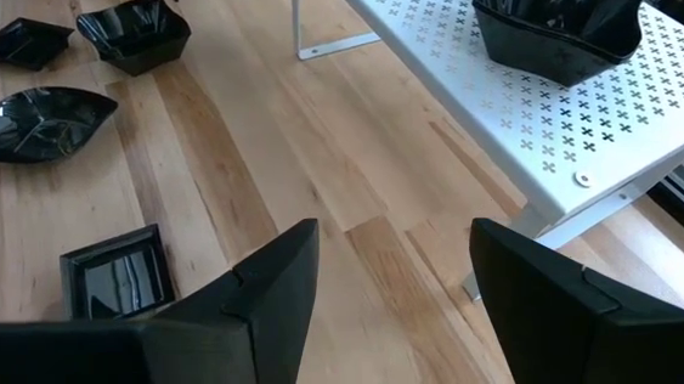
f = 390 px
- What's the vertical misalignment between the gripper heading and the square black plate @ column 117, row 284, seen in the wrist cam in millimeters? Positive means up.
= -114
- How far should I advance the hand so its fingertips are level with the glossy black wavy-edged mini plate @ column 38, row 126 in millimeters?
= 223
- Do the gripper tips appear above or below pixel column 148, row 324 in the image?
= above
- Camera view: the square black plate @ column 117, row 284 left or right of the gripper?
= left
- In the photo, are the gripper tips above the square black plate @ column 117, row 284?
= yes
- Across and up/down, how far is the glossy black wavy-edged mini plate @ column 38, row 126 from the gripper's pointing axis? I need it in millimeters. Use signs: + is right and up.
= (-285, -29)
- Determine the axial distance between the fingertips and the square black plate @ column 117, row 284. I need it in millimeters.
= 124
